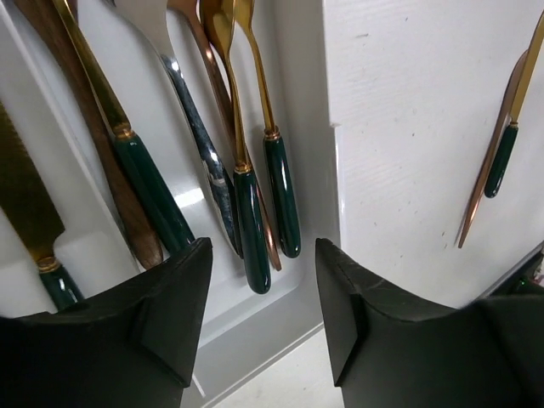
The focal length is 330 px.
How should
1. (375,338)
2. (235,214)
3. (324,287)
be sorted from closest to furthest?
(375,338) → (324,287) → (235,214)

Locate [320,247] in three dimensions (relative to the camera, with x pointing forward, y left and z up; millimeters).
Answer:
(134, -18, -16)

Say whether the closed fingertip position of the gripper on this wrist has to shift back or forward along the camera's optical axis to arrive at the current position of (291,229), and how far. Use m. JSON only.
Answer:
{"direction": "forward", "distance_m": 0.048}

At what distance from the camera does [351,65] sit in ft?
0.65

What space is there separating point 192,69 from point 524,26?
0.995 ft

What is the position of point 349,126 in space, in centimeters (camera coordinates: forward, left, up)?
(21.7, -4.9, 5.4)

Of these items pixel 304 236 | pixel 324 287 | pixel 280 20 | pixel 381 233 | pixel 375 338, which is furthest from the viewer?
pixel 381 233

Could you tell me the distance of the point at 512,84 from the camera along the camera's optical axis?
31.3 centimetres

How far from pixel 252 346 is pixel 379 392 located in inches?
6.09

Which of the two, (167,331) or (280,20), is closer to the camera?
(167,331)

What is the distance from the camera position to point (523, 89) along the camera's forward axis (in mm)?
325

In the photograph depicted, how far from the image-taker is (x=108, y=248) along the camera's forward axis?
0.15 m

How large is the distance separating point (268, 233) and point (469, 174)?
25.8 cm

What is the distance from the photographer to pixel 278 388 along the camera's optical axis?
30.4 cm

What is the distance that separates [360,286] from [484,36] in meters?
0.27

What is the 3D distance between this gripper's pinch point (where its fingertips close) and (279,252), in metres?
0.07

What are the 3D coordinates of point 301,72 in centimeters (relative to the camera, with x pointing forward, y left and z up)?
(15.6, -1.3, 6.4)

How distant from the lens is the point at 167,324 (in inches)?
3.60

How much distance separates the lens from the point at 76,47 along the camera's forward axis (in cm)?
11.3

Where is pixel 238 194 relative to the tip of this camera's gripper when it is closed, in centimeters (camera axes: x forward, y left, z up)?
(2.0, 1.2, 2.4)

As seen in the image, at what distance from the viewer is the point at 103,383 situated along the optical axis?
0.205 feet

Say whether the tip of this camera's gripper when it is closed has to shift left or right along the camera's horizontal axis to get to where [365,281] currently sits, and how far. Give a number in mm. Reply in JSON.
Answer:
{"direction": "right", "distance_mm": 31}

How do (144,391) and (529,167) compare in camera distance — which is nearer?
(144,391)

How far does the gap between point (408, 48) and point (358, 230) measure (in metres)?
0.14

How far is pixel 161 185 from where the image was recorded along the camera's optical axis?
148mm

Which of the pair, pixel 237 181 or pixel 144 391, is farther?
pixel 237 181

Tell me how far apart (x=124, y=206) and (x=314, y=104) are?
0.10m
